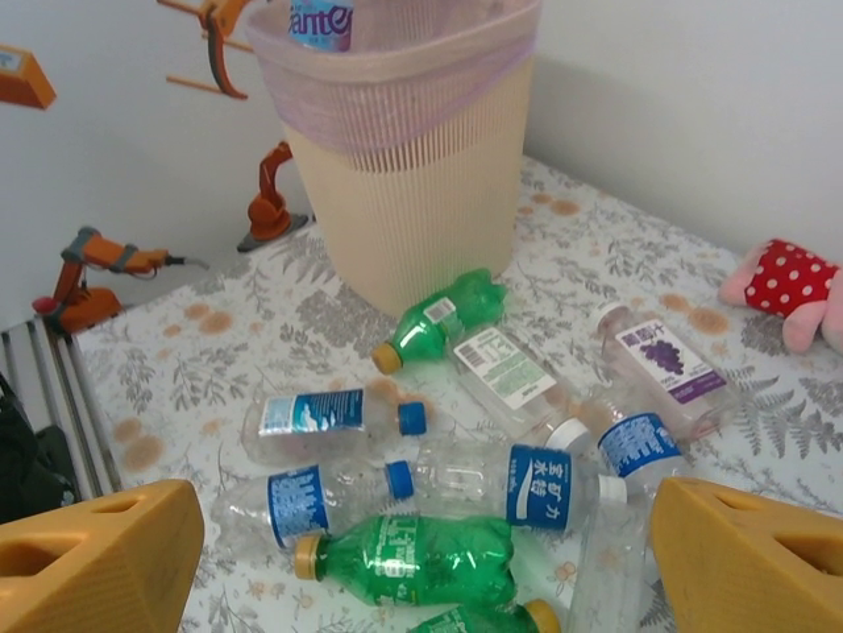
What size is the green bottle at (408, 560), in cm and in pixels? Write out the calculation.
Actual size ≈ 15.4 cm
Edges: (295, 559), (508, 562)
Size in the image = sqrt((508 - 295)^2 + (562 - 559)^2) = 213 px
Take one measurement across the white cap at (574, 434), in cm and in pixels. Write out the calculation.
Actual size ≈ 2.7 cm
Edges: (555, 431), (587, 437)
Size in the image = sqrt((587 - 555)^2 + (437 - 431)^2) = 33 px
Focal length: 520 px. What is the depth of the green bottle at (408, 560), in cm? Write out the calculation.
Distance from the camera = focal length * actual size / size in the image = 520 * 15.4 / 213 = 37.6 cm
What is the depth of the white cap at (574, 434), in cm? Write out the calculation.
Distance from the camera = focal length * actual size / size in the image = 520 * 2.7 / 33 = 42.5 cm
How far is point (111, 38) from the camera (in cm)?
57.4
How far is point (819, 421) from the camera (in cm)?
46.6
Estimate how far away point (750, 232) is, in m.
0.66
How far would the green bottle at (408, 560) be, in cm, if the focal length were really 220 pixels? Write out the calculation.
Distance from the camera = focal length * actual size / size in the image = 220 * 15.4 / 213 = 15.9 cm
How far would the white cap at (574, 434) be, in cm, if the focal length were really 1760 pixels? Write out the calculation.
Distance from the camera = focal length * actual size / size in the image = 1760 * 2.7 / 33 = 144.0 cm
